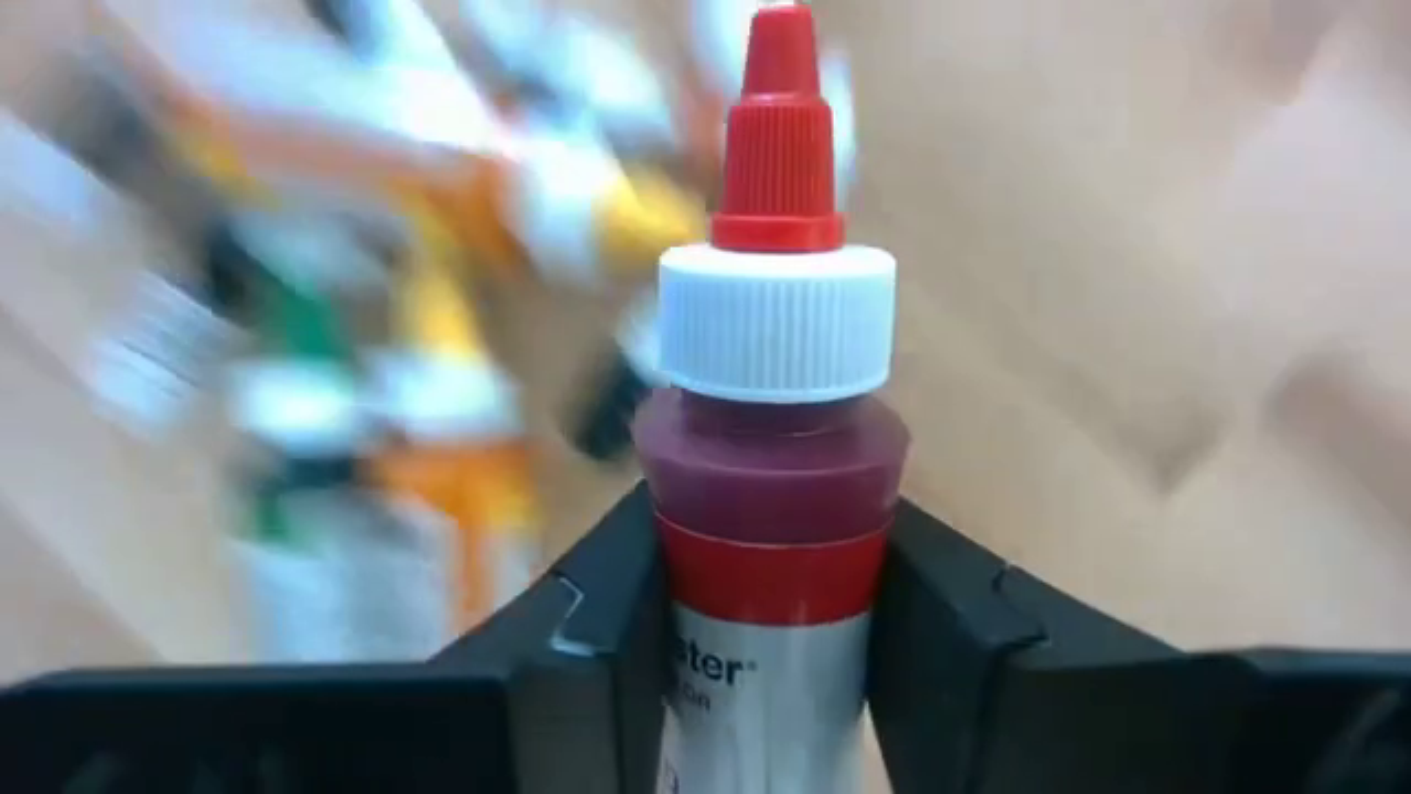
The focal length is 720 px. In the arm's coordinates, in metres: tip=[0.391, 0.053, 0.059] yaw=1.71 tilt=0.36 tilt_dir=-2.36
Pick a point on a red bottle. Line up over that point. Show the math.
Red bottle: at (772, 444)
Where the gripper would land: (773, 518)
Error right in the picture ≈ 0.004 m
Error up in the picture ≈ 0.016 m
Picture right, in the arm's axes = (cos(yaw), sin(yaw)) = (cos(1.71), sin(1.71)) = (-0.139, 0.990)
Picture up, in the arm's axes = (-sin(yaw), cos(yaw)) = (-0.990, -0.139)
Move = error right · picture right + error up · picture up = 0.004 · (-0.139, 0.990) + 0.016 · (-0.990, -0.139) = (-0.016, 0.002) m
Goal = tip + move = (0.391, 0.053) + (-0.016, 0.002) = (0.375, 0.055) m
Length of the move = √((-0.016)² + 0.002²) = 0.016 m
Lined up before moving (within 0.02 m)? 0.016 < 0.02, so yes
